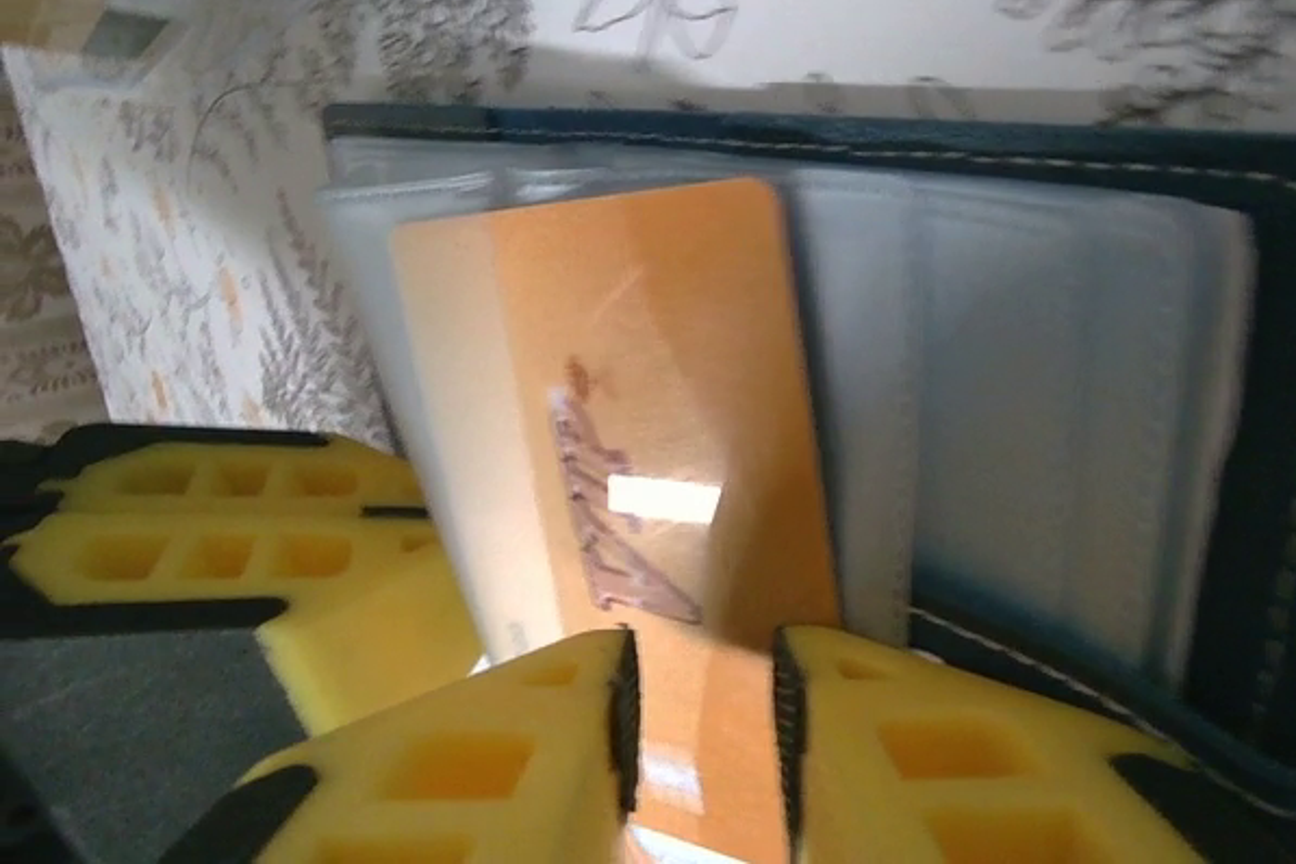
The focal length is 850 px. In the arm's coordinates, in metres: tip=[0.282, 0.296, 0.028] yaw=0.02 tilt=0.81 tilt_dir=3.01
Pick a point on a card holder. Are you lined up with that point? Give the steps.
Card holder: pixel (1255, 713)
Going straight down, the gripper lands at: (736, 648)
Error right in the picture: about 0.046 m
Error up in the picture: about 0.014 m (as if seen from straight overhead; perspective puts the point's pixel below the landing spot)
Picture right, in the arm's axes = (cos(yaw), sin(yaw)) = (cos(0.02), sin(0.02)) = (1.000, 0.020)
Picture up, in the arm's axes = (-sin(yaw), cos(yaw)) = (-0.020, 1.000)
Move = error right * picture right + error up * picture up = 0.046 * (1.000, 0.020) + 0.014 * (-0.020, 1.000) = (0.046, 0.015) m
New position = tip + move = (0.282, 0.296) + (0.046, 0.015) = (0.328, 0.311) m
Distance to move = sqrt(0.046^2 + 0.015^2) = 0.048 m
Lined up (within 0.02 m)? 0.048 >= 0.02, so no
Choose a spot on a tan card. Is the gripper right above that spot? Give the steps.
Tan card: pixel (604, 344)
Going straight down, the gripper lands at: (736, 648)
Error right in the picture: about -0.016 m
Error up in the picture: about 0.033 m
Picture right, in the arm's axes = (cos(yaw), sin(yaw)) = (cos(0.02), sin(0.02)) = (1.000, 0.020)
Picture up, in the arm's axes = (-sin(yaw), cos(yaw)) = (-0.020, 1.000)
Move = error right * picture right + error up * picture up = -0.016 * (1.000, 0.020) + 0.033 * (-0.020, 1.000) = (-0.017, 0.033) m
New position = tip + move = (0.282, 0.296) + (-0.017, 0.033) = (0.265, 0.329) m
Distance to move = sqrt((-0.017)^2 + 0.033^2) = 0.037 m
Lined up (within 0.02 m)? 0.037 >= 0.02, so no
